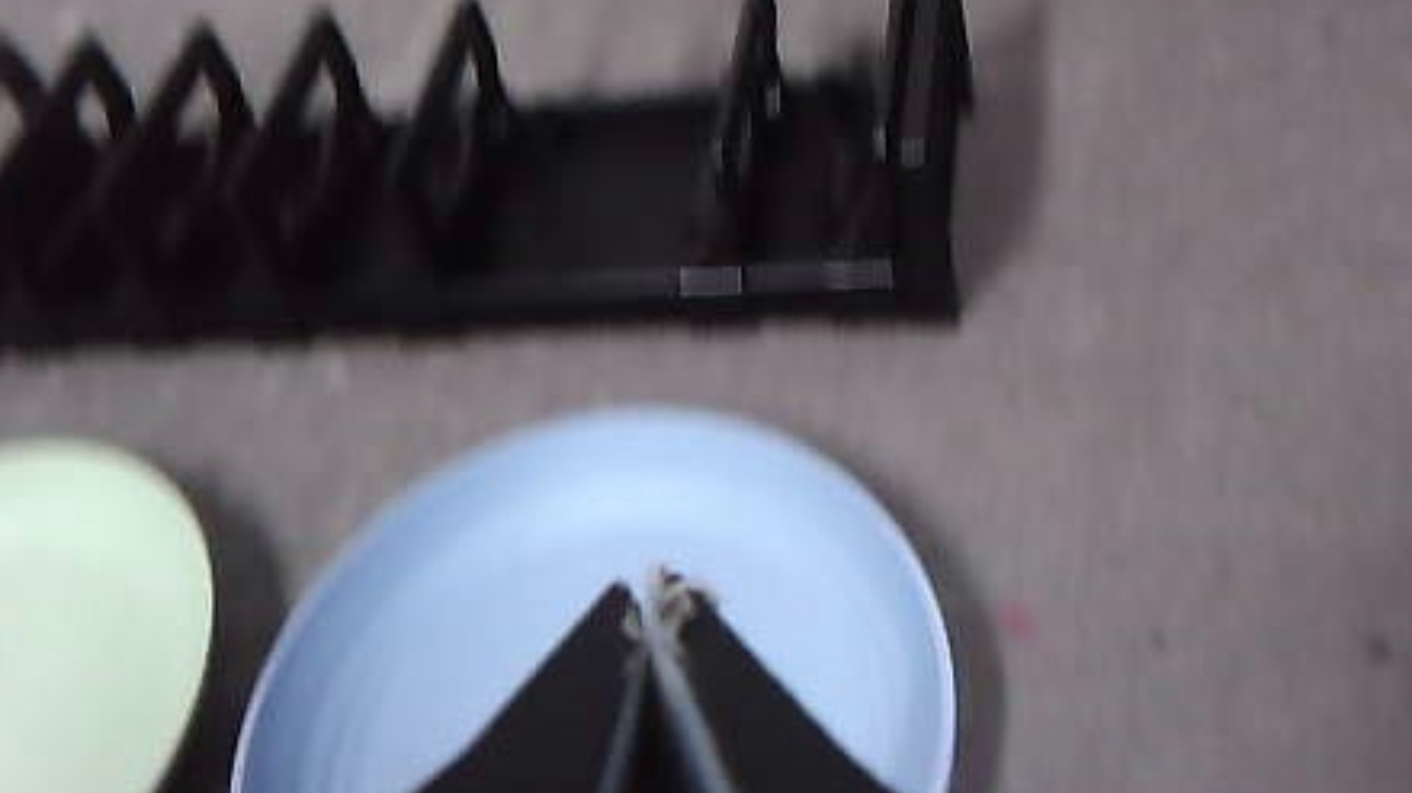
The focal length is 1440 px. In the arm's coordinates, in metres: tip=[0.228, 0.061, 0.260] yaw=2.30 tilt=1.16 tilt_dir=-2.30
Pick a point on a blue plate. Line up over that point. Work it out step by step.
Blue plate: at (463, 582)
Spot straight below the gripper: below the picture
Error right in the picture: about -0.125 m
Error up in the picture: about 0.191 m
Picture right, in the arm's axes = (cos(yaw), sin(yaw)) = (cos(2.30), sin(2.30)) = (-0.666, 0.746)
Picture up, in the arm's axes = (-sin(yaw), cos(yaw)) = (-0.746, -0.666)
Move = error right * picture right + error up * picture up = -0.125 * (-0.666, 0.746) + 0.191 * (-0.746, -0.666) = (-0.059, -0.220) m
Target = tip + move = (0.228, 0.061) + (-0.059, -0.220) = (0.169, -0.159) m
Length of the move = sqrt((-0.059)^2 + (-0.220)^2) = 0.228 m
Lined up already (within 0.02 m)? 0.228 >= 0.02, so no
